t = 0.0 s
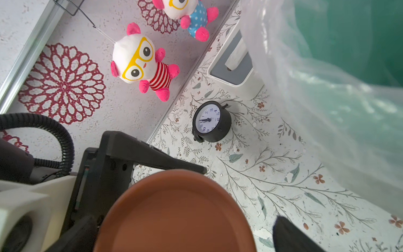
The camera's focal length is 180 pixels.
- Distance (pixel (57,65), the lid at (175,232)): 0.548 m
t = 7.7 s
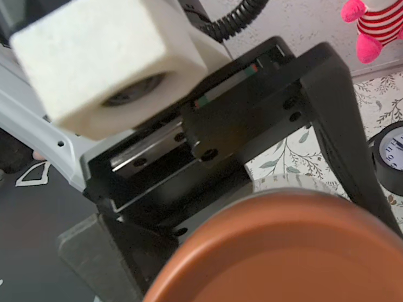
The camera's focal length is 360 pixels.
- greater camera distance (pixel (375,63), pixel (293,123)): pixel (375,63)
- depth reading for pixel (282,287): 0.076 m
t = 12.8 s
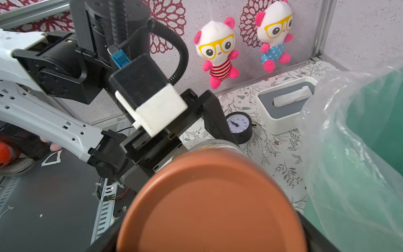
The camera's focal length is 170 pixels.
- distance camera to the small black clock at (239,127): 0.479 m
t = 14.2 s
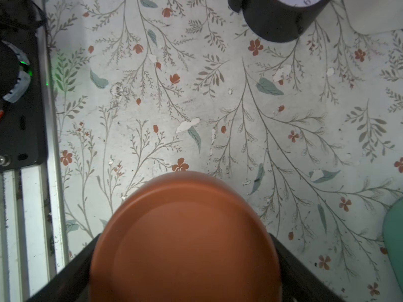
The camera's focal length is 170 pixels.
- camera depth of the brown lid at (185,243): 0.066 m
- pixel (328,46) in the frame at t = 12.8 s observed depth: 0.642 m
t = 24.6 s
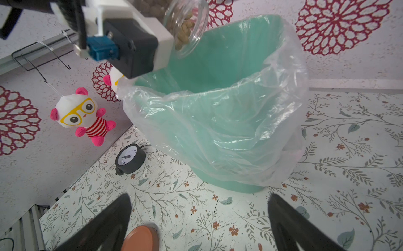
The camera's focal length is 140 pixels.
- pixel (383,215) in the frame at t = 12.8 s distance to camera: 0.106 m
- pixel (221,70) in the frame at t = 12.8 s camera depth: 0.573 m
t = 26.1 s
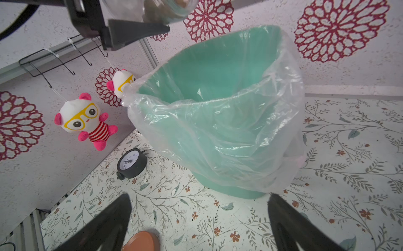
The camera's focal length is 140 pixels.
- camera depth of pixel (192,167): 0.203 m
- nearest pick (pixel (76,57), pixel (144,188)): pixel (144,188)
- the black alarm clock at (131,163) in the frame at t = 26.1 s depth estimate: 0.463 m
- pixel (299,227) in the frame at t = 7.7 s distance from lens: 0.074 m
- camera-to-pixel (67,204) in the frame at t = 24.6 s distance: 0.462 m
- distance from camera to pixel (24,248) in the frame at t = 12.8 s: 0.457 m
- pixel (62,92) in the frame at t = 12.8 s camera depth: 0.229 m
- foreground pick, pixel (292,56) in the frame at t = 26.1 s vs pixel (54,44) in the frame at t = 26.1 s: pixel (292,56) in the frame at t = 26.1 s
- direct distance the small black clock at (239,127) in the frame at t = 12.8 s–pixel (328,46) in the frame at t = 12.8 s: 0.521 m
